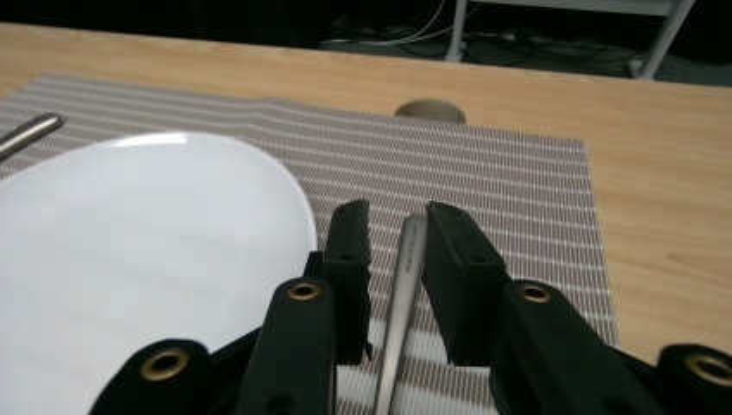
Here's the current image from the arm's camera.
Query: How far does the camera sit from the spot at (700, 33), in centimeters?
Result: 148.8
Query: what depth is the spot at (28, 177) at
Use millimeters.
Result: 211
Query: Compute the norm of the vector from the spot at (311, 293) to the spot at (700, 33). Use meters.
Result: 2.077
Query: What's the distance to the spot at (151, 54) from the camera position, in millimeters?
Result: 355
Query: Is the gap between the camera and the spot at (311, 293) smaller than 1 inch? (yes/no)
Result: no
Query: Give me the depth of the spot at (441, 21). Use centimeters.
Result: 173.4
